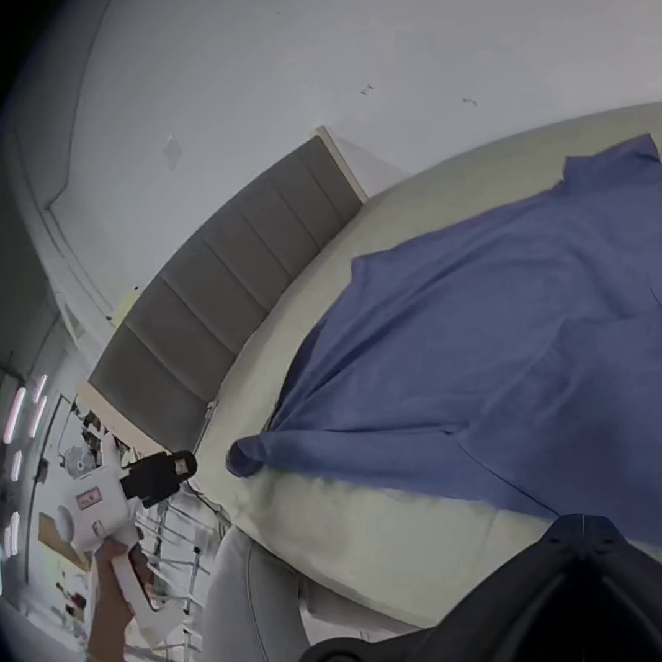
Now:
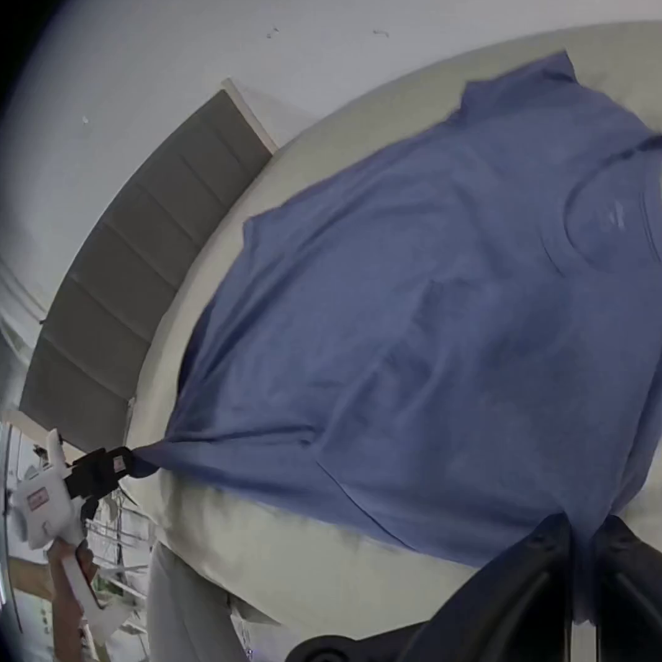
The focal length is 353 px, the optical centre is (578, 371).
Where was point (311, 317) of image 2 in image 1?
[445, 340]
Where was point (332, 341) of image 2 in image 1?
[470, 360]
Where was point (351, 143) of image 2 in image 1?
[456, 201]
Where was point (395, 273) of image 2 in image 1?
[528, 311]
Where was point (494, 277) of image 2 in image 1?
[617, 317]
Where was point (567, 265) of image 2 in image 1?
out of view
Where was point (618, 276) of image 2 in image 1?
out of view
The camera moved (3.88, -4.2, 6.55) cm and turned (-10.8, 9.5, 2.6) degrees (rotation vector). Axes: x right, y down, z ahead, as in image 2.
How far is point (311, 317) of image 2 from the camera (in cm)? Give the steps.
Same point in image 1: (445, 340)
Lens distortion: too large to triangulate
Depth ≈ 26.2 cm
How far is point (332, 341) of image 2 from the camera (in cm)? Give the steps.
Same point in image 1: (470, 360)
Lens distortion: too large to triangulate
Depth ≈ 24.4 cm
